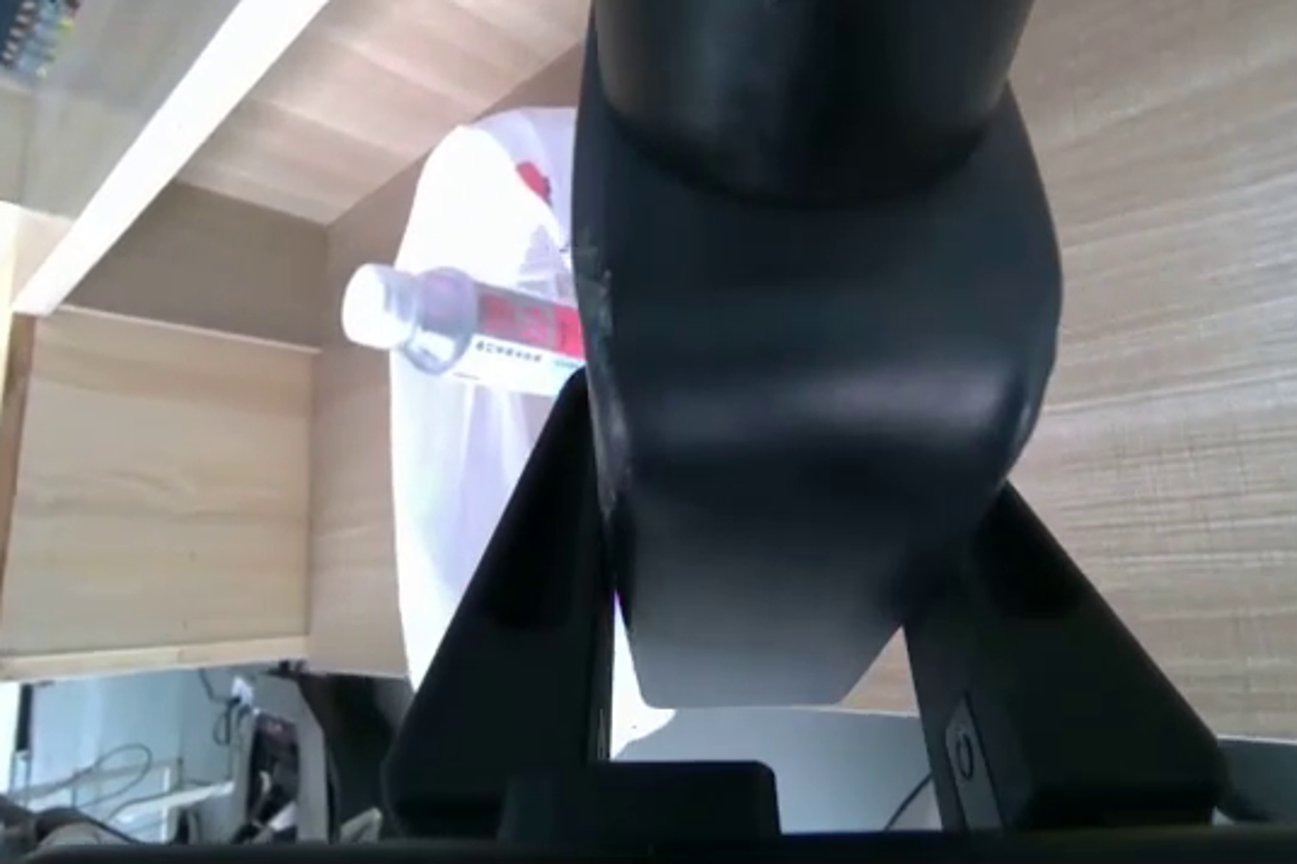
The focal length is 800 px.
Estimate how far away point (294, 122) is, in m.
0.68
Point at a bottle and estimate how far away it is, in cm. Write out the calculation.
Pixel: (490, 335)
Opposite edges: (448, 377), (478, 282)
Size in pixels = sqrt((478 - 448)^2 + (377 - 282)^2) = 100 px
Real size: about 5.0 cm
Depth = focal length * real size / size in pixels = 800 * 5.0 / 100 = 40.0 cm
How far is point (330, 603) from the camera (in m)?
0.78
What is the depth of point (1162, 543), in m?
0.32
